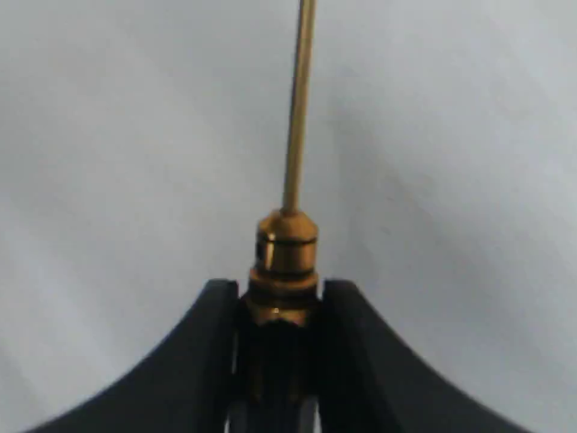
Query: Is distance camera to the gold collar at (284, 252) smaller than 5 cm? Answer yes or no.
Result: No.
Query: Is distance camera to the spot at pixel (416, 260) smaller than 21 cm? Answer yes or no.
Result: Yes.
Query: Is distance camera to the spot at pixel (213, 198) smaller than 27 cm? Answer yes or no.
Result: Yes.
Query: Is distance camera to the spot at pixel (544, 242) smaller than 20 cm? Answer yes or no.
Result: Yes.
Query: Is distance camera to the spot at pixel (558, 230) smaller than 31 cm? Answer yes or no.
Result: Yes.
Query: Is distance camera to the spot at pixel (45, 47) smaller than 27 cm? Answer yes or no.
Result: Yes.
